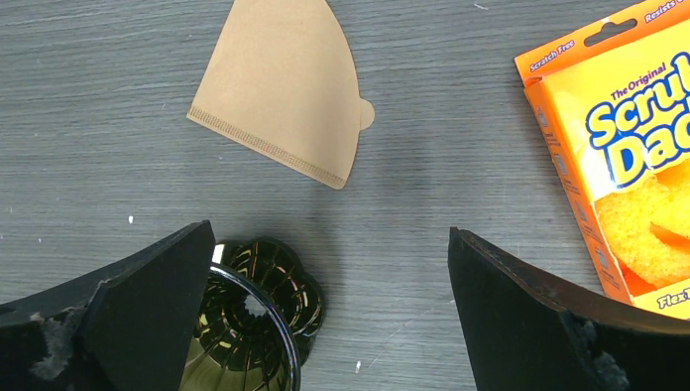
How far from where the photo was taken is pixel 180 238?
12.4 cm

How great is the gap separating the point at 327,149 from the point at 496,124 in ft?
0.333

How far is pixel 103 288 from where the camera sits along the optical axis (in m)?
0.087

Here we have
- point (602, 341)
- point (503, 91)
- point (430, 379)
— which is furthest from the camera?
point (430, 379)

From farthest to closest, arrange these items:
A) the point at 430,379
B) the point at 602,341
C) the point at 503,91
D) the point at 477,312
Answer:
the point at 430,379, the point at 503,91, the point at 477,312, the point at 602,341

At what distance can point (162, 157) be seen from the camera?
11.41 inches

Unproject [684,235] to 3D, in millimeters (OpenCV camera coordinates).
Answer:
(160, 19, 203)

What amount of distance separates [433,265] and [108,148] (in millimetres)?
236

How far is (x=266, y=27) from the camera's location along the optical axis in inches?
10.48

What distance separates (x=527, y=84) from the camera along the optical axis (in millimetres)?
235

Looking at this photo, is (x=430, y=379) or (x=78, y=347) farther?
(x=430, y=379)

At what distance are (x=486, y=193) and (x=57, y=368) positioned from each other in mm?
230

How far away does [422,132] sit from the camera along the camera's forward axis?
0.847ft

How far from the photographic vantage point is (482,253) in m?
0.117

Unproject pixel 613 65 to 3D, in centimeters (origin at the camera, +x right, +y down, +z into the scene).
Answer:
(12.5, -6.1, 19.9)

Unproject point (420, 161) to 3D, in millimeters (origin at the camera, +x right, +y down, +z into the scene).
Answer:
(46, -21, 260)

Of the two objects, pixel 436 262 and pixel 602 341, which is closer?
pixel 602 341

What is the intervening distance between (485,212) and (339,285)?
0.333 ft

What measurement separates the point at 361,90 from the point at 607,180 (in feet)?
0.459

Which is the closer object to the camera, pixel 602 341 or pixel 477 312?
pixel 602 341

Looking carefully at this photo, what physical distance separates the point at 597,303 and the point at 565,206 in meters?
0.183

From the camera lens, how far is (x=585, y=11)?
9.28 inches

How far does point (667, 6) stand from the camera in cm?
22.6
